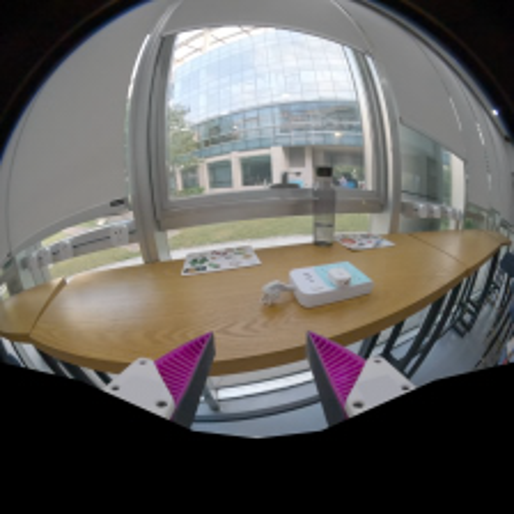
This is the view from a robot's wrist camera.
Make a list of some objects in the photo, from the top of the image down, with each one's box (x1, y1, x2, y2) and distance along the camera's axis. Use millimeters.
- clear bottle: [312, 168, 335, 246], 555 mm
- sticker sheet: [337, 234, 395, 250], 642 mm
- sticker sheet: [181, 246, 262, 275], 574 mm
- white power strip: [289, 262, 374, 307], 361 mm
- white plug adapter: [328, 268, 351, 287], 346 mm

